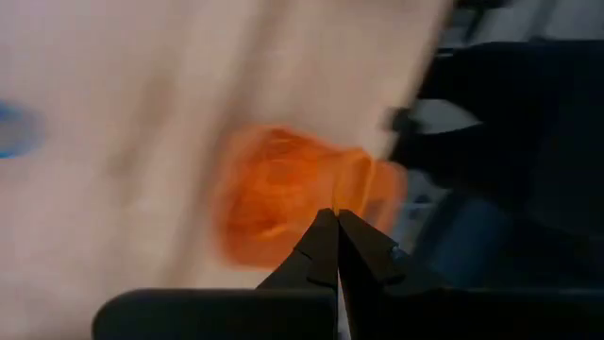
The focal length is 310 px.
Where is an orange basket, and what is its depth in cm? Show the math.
Location: (288, 175)
Edge pixels: (218, 190), (394, 213)
Size in pixels = √((394 − 218)² + (213 − 190)²) = 177 px
Physical size ≈ 15.5 cm
Distance from the camera = focal length × physical size / size in pixels = 310 × 15.5 / 177 = 27.1 cm
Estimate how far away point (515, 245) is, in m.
1.051
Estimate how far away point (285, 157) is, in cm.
26.1
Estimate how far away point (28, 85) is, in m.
0.170
